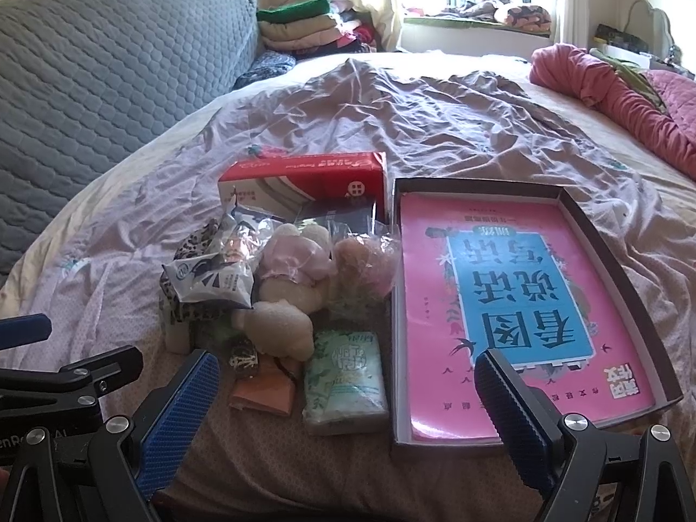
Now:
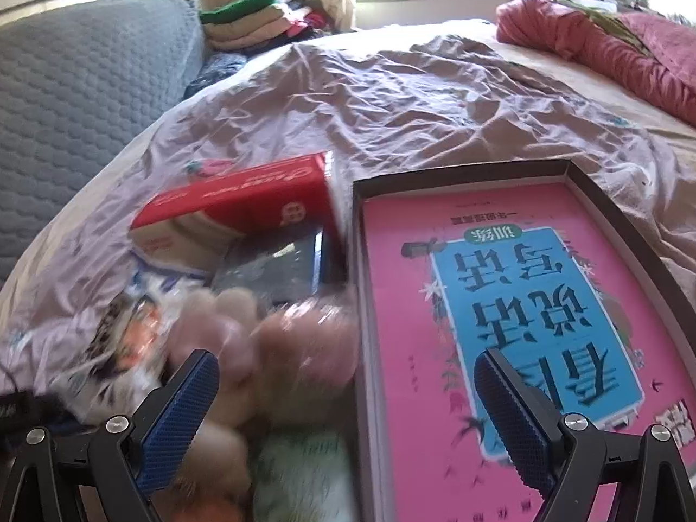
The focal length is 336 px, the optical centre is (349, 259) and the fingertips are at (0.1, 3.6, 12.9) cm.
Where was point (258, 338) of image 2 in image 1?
[339, 249]
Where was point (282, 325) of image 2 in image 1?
[357, 242]
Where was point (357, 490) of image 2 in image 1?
[384, 368]
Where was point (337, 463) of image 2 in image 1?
[372, 348]
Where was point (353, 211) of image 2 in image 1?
[395, 199]
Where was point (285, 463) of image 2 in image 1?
[336, 344]
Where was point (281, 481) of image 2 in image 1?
[332, 355]
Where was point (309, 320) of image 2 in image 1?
[373, 243]
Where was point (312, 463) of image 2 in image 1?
[355, 345]
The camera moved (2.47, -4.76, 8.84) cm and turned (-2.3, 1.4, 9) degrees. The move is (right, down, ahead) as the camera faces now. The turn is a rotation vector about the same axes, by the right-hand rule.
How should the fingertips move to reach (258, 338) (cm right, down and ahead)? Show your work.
Same point in image 1: (339, 249)
Lens distortion: small
Corrected for the turn = (339, 249) rotated by (2.3, -1.4, -9) degrees = (328, 238)
Shift in y = 238 - 338 = -100 px
Pixels from centre = 238 - 259 = -21 px
Depth = (focal length × move down - pixels from centre × move ahead) / shift = (336 × (-4.76) - (-21) × 8.84) / (-100) = (-1599.36 - (-185.64)) / (-100) = -1413.72 / (-100) = 14.1 cm
Right of the camera ≈ -4.0 cm
Down from the camera ≈ 3.5 cm
From the fingertips = (right, down, depth) - fingertips = (-4.0, 3.5, 14.1) - (0.1, 3.6, 12.9) = (-4.1, -0.1, 1.2) cm
Would the fingertips close on that exact spot? maybe
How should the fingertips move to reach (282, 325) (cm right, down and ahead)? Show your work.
Same point in image 1: (357, 242)
Lens distortion: small
Corrected for the turn = (357, 242) rotated by (2.3, -1.4, -9) degrees = (345, 228)
Shift in y = 228 - 325 = -97 px
Pixels from centre = 228 - 259 = -31 px
Depth = (focal length × move down - pixels from centre × move ahead) / shift = (336 × (-4.76) - (-31) × 8.84) / (-97) = (-1599.36 - (-274.04)) / (-97) = -1325.32 / (-97) = 13.7 cm
Right of the camera = (x - centre x) × depth / focal length = (282 - 349) × 13.7 / 336 = -2.7 cm
Down from the camera = (y - centre y) × depth / focal length = (325 - 259) × 13.7 / 336 = 2.7 cm
From the fingertips = (right, down, depth) - fingertips = (-2.7, 2.7, 13.7) - (0.1, 3.6, 12.9) = (-2.8, -0.9, 0.8) cm
Would the fingertips close on that exact spot? maybe
